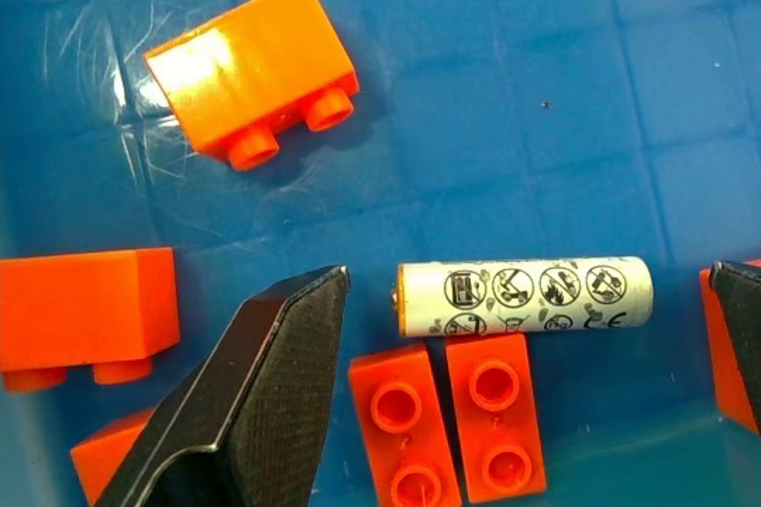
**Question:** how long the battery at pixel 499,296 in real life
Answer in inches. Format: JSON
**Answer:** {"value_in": 2.1}

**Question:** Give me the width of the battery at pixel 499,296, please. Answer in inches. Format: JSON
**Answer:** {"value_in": 0.6}

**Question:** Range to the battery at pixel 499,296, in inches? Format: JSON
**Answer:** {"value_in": 4.4}

